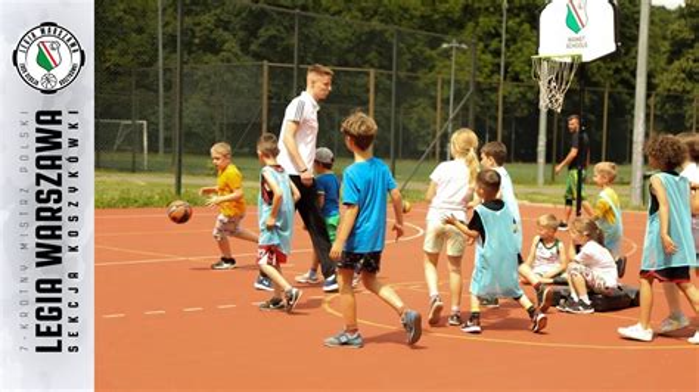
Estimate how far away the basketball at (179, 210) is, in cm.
1277.3
